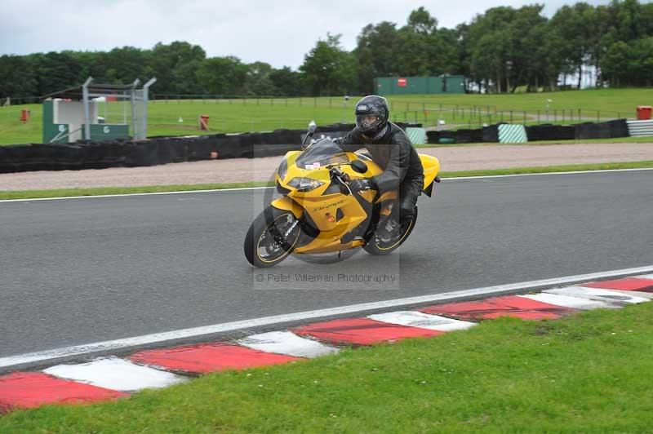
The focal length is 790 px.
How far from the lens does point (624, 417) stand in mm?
3816

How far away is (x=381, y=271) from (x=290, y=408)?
3.91 meters

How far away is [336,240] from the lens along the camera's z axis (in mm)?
7613

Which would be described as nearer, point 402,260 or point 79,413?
point 79,413

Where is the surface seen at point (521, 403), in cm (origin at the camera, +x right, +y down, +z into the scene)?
(98, 94, 396)

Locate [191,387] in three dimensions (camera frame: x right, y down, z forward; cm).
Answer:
(-71, 89, 411)

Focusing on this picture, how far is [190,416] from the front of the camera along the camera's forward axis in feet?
12.1

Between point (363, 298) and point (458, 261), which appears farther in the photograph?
point (458, 261)

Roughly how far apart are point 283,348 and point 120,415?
5.17 ft

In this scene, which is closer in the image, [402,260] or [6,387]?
[6,387]

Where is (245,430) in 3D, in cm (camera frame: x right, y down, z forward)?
(-37, 97, 357)

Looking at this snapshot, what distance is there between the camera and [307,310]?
6.18 meters

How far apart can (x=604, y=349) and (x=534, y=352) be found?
469 mm

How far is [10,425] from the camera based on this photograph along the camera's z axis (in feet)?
11.6

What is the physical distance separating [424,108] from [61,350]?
2592 inches

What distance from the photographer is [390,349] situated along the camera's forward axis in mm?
4922

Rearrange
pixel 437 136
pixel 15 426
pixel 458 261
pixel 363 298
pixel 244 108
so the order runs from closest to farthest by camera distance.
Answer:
pixel 15 426, pixel 363 298, pixel 458 261, pixel 437 136, pixel 244 108

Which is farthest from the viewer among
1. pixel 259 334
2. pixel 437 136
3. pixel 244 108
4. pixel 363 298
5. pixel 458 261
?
pixel 244 108

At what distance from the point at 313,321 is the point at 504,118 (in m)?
54.1

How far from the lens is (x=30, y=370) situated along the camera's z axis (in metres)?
4.61

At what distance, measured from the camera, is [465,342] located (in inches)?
200

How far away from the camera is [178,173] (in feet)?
63.4

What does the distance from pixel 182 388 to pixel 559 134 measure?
100.0 feet
